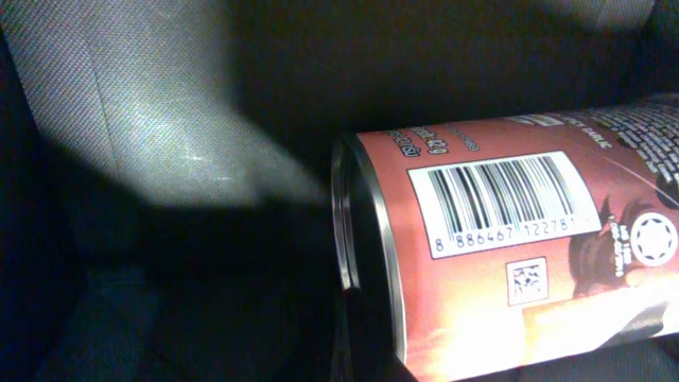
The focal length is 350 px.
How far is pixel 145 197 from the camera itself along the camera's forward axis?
0.112m

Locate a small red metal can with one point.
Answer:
(499, 233)

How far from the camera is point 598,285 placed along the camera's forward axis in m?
0.070

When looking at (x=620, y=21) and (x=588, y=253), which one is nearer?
(x=588, y=253)

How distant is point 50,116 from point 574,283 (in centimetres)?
13.8

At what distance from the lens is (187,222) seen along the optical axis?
0.387ft

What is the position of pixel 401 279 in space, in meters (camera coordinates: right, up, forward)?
(0.012, -0.017, 0.065)

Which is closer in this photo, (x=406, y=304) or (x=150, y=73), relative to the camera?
(x=406, y=304)

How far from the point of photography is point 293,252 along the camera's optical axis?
0.132 meters

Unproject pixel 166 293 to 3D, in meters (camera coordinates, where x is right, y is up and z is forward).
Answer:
(-0.061, -0.037, 0.123)

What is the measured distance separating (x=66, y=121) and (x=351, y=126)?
8.4 centimetres

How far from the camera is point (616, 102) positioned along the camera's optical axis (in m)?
0.128

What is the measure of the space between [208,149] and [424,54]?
7.5cm

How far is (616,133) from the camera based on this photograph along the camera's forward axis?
80 millimetres

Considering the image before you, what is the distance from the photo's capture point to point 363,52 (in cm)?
10.5

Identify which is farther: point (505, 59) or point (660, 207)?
point (505, 59)

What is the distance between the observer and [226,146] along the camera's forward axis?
4.35 inches

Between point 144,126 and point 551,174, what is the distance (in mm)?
109
